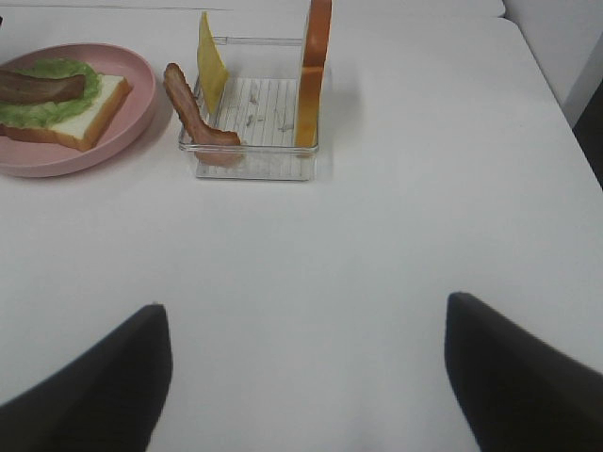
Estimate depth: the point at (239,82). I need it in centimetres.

57.9 cm

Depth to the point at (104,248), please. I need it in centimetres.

42.3 cm

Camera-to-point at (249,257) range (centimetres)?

41.7 cm

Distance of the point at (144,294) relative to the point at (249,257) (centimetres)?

9.2 cm

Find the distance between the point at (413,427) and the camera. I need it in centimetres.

32.7 cm

